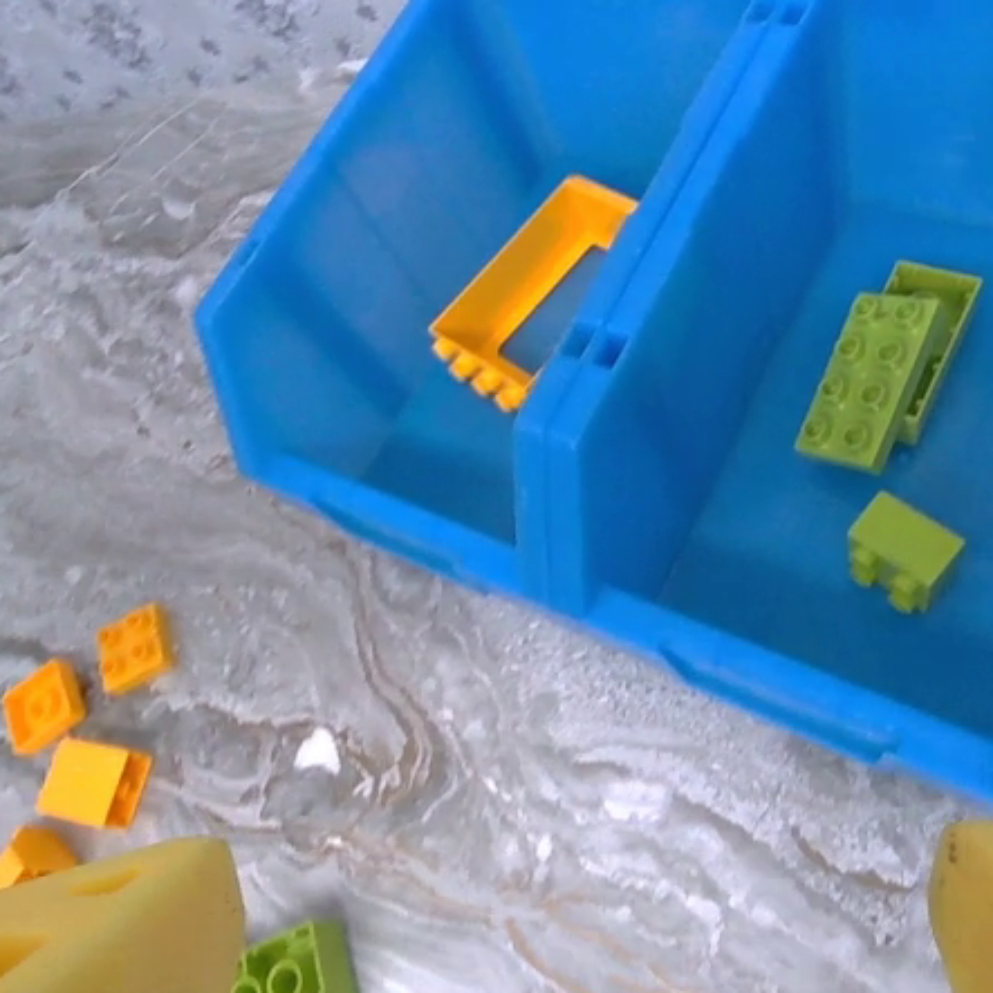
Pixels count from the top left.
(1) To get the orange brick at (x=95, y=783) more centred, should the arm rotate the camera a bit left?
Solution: yes
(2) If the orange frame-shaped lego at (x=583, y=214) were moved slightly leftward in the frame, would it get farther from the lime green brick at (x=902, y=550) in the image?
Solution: yes
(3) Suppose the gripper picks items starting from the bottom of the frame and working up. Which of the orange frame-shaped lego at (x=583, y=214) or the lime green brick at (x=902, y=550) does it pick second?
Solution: the orange frame-shaped lego
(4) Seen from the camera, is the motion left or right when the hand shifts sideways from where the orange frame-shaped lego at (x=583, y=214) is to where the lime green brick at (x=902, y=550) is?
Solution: right
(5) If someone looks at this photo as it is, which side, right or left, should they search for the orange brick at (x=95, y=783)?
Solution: left
